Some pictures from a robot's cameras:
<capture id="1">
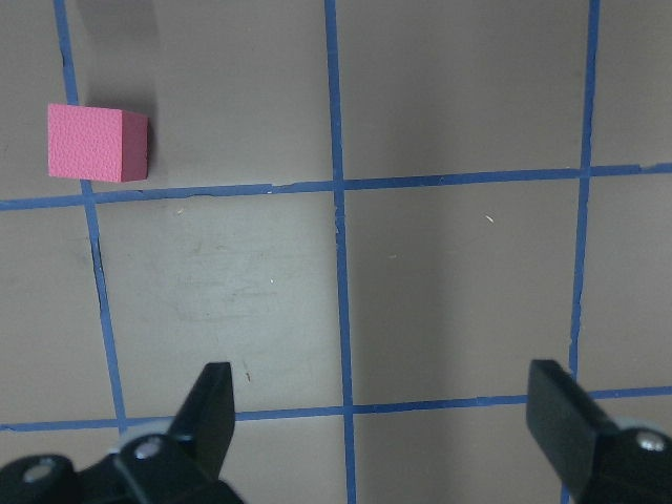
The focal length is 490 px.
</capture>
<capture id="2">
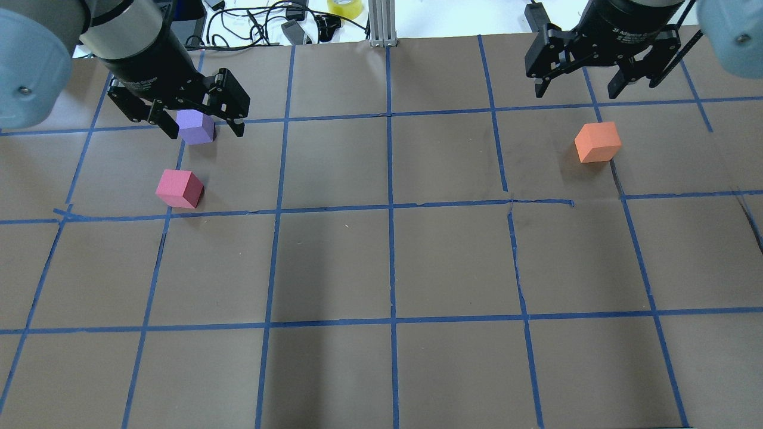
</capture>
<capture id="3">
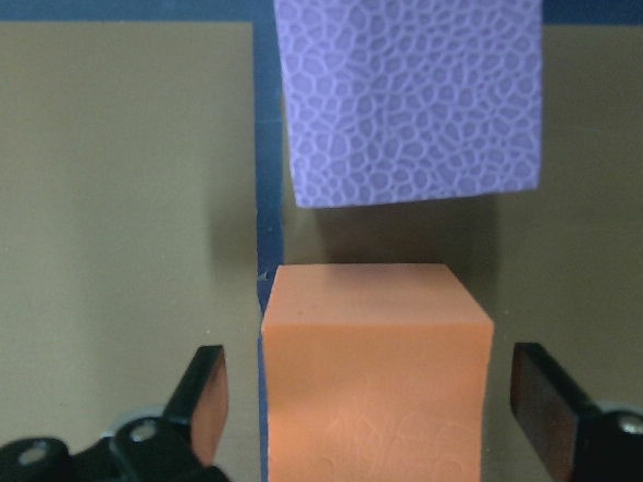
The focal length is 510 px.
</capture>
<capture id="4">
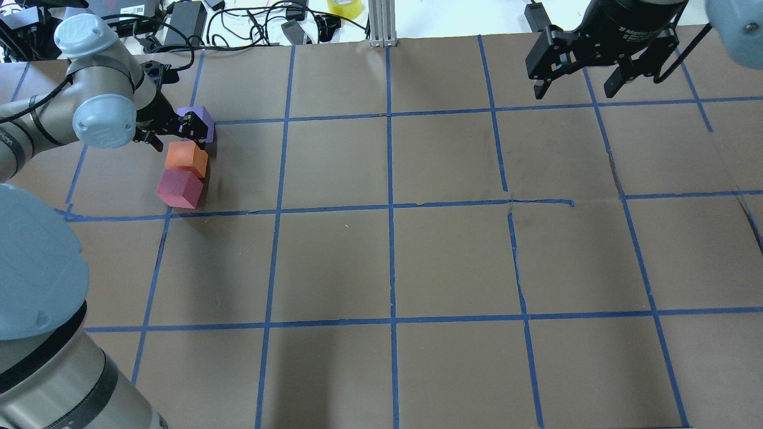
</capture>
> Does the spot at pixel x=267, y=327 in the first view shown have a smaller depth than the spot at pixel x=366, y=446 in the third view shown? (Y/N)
N
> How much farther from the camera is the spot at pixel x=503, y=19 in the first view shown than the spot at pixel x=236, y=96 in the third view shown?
27.1 centimeters
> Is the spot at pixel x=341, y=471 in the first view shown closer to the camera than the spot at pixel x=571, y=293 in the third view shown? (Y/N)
N
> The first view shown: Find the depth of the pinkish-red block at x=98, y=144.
40.1 centimeters
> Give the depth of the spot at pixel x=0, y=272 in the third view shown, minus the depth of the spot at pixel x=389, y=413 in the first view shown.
-33.1 centimeters
